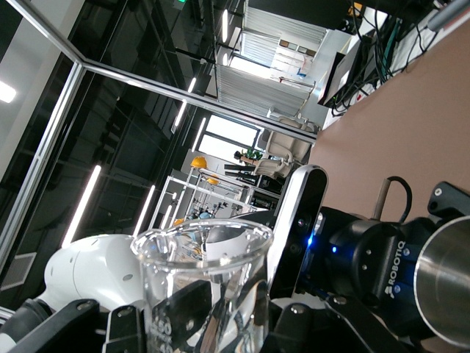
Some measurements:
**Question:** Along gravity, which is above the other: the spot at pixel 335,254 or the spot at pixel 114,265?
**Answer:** spot at pixel 114,265

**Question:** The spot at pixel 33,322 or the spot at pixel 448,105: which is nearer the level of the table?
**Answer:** spot at pixel 448,105

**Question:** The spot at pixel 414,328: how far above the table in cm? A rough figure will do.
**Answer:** 17

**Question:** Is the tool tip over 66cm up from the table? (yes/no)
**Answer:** no

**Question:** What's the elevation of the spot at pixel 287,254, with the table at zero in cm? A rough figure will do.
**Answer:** 24

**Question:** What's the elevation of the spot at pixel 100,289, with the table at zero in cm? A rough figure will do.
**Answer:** 39

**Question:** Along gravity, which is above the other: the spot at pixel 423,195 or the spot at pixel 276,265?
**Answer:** spot at pixel 276,265

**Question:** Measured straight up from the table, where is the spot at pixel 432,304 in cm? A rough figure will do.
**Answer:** 19

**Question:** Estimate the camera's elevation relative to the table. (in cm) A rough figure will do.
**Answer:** 29

